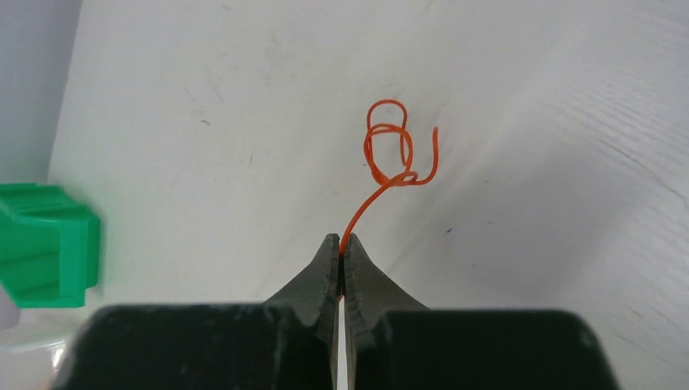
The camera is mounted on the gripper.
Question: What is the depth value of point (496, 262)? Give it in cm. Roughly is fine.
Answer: ~20 centimetres.

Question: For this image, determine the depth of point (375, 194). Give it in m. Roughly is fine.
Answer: ~0.24 metres.

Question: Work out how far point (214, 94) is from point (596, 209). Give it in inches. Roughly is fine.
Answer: ~12 inches.

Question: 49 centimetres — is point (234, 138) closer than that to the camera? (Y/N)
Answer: Y.

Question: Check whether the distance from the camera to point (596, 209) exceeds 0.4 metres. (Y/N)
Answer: N.

